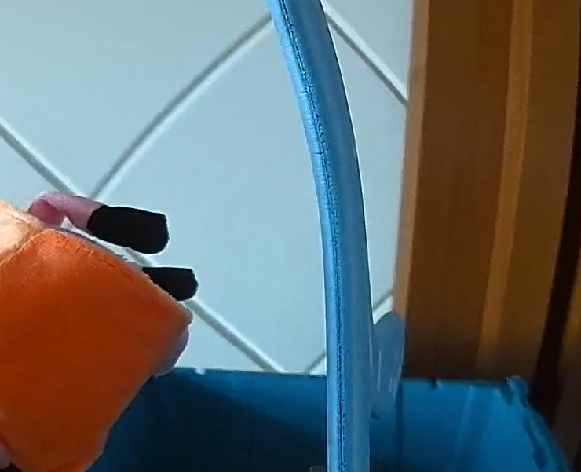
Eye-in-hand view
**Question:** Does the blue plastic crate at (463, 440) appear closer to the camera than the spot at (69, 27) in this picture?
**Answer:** yes

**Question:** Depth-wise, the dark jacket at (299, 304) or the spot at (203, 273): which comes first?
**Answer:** This image doesn't seem to have a dark jacket in it.

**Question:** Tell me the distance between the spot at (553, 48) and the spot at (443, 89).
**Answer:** 165 millimeters

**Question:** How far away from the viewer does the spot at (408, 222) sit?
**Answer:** It's about 638 millimeters away.

